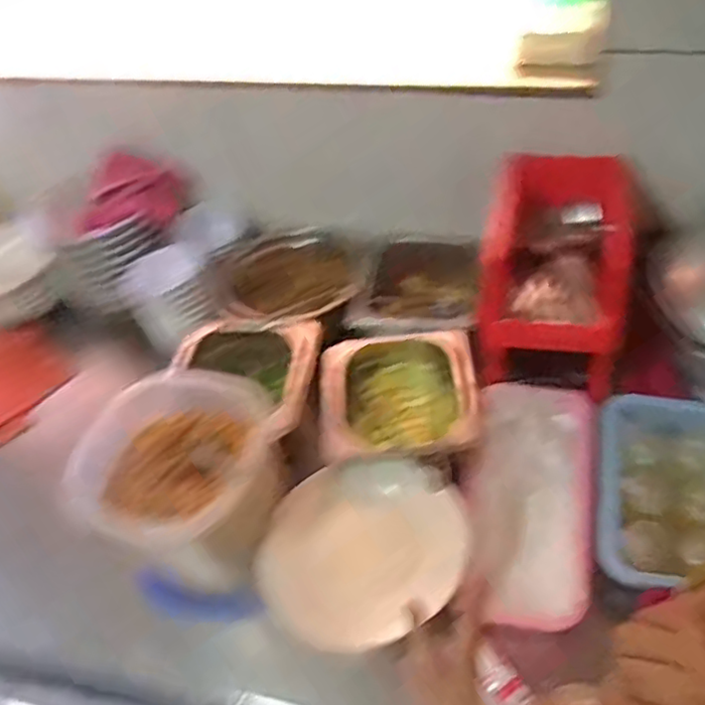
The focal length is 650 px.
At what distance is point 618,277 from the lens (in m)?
0.765

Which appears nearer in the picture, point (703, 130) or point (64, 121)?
point (703, 130)

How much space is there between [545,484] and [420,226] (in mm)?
387

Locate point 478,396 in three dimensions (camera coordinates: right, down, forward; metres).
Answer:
(0.141, 0.049, 0.700)

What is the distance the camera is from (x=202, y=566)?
0.645 metres

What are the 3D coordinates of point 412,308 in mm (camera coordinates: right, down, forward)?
(86, -58, 887)

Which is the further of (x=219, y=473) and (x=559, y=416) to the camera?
(x=559, y=416)

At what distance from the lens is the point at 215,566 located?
646mm

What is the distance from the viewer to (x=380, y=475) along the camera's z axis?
64.9 centimetres

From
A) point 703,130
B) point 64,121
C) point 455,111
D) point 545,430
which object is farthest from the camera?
point 64,121

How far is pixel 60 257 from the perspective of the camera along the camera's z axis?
0.997 metres

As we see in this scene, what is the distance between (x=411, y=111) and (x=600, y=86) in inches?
8.95

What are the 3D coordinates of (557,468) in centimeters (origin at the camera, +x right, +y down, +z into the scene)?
(22.6, 12.8, 68.4)

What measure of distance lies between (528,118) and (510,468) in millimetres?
399

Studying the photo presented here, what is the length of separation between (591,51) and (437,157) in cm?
21.7

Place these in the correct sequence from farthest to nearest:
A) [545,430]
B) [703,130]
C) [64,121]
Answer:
[64,121] > [545,430] > [703,130]

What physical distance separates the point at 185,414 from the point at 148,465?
59 millimetres

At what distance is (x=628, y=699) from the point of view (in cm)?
29.9

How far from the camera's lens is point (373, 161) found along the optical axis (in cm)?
85.2

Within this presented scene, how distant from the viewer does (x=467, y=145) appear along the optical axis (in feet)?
2.615

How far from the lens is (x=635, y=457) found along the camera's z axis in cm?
63.5

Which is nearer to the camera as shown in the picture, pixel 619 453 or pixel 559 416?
pixel 619 453

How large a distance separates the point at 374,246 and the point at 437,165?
0.473 ft
